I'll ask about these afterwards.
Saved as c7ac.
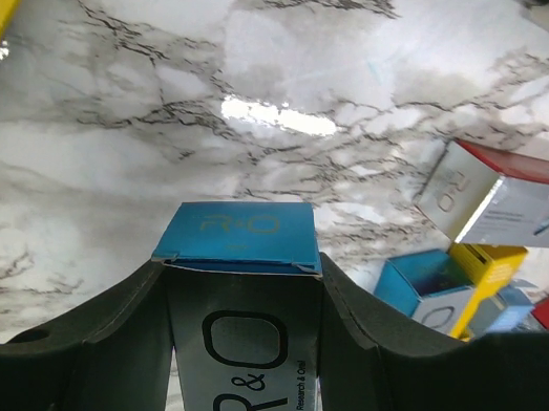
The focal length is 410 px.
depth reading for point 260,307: 0.116 m
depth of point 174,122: 0.181 m
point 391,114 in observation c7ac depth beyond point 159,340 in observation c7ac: 0.119 m
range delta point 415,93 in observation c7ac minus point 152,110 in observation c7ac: 0.040 m
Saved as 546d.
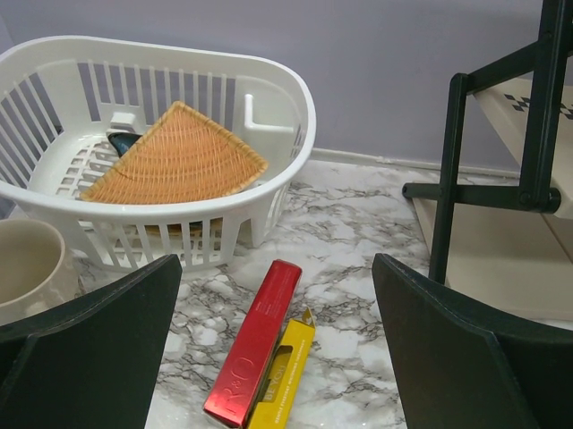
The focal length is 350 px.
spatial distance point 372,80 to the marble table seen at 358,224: 0.242 m
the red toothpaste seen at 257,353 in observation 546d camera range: 0.365 m
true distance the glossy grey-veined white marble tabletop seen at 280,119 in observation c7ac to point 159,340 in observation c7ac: 0.127 m
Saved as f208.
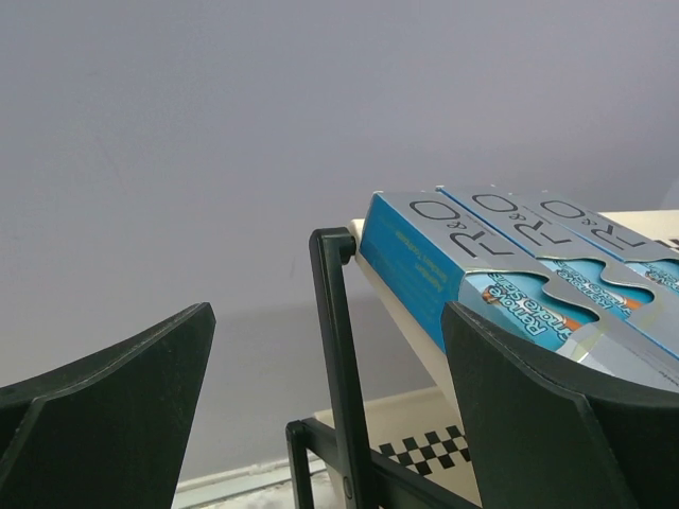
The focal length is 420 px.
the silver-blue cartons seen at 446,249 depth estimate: 0.190 m
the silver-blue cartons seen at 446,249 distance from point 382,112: 0.219 m
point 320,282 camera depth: 0.265 m
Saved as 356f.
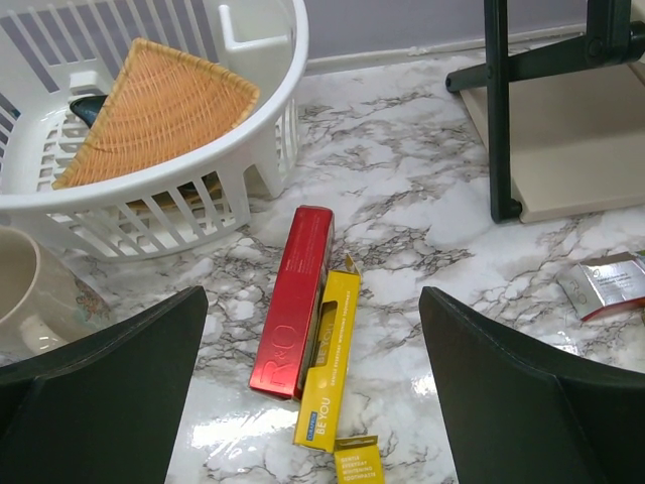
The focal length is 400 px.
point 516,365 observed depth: 0.076 m
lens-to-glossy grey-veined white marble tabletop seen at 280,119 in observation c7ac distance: 0.198 m
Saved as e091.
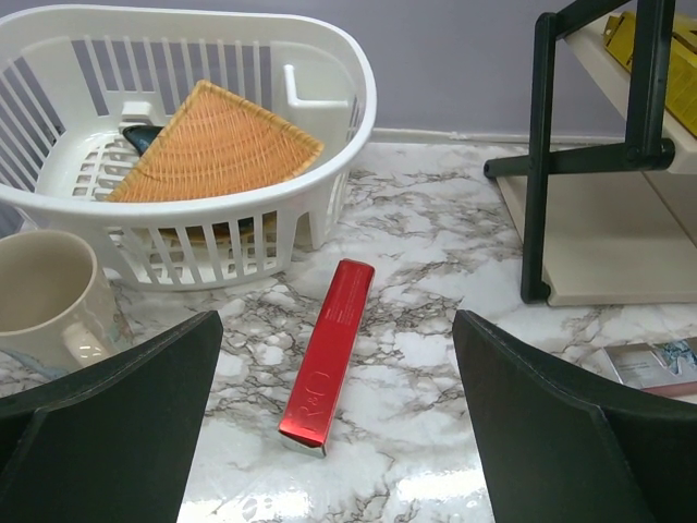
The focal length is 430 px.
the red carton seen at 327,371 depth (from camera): 0.383 m
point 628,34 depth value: 0.387 m
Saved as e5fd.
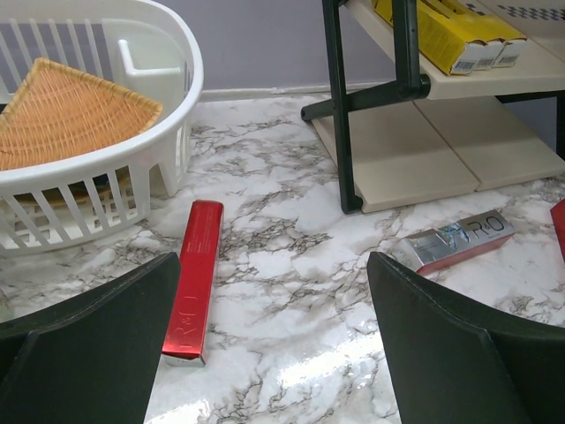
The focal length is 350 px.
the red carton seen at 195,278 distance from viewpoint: 0.377 m
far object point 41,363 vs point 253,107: point 253,107
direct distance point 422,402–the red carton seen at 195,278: 0.315 m
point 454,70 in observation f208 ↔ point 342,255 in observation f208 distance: 0.221 m
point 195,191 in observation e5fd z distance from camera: 0.507 m
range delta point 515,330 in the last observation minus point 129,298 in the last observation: -0.038 m
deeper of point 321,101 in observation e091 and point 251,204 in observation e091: point 321,101 in observation e091
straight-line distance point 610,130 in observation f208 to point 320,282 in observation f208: 0.427 m
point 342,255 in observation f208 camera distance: 0.267 m
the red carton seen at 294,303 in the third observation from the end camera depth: 0.365 m
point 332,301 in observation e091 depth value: 0.424 m
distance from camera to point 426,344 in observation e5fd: 0.088 m
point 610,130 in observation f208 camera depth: 0.482 m
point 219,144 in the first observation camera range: 0.195 m
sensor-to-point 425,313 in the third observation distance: 0.201 m
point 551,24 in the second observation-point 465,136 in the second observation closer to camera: point 551,24 in the second observation
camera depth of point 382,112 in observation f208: 0.368 m
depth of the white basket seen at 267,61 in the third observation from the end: 0.469 m
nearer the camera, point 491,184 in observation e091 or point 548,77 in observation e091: point 548,77 in observation e091
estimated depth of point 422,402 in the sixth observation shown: 0.092 m
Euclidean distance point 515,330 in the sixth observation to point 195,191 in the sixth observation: 0.479 m
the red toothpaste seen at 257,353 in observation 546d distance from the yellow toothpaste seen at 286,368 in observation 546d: 0.036 m
